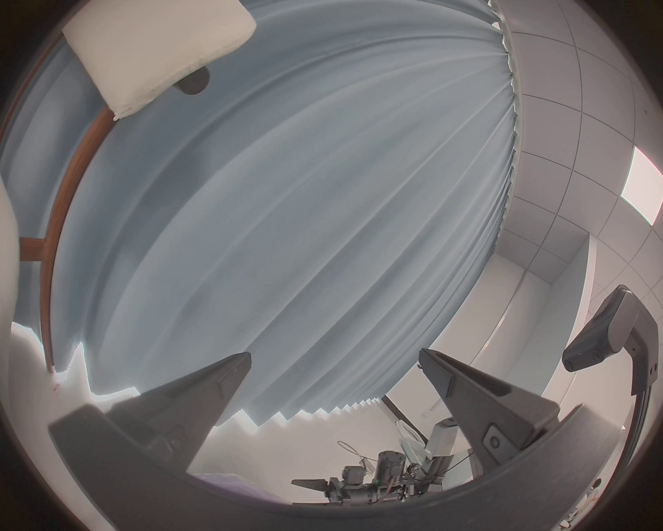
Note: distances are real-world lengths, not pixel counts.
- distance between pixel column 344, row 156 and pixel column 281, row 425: 1.089 meters
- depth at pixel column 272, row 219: 0.312 meters
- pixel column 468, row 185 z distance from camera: 0.598 meters
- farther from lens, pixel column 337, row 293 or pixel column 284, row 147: pixel column 337, row 293
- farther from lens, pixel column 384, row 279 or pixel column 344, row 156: pixel column 384, row 279
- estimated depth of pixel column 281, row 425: 0.677 meters
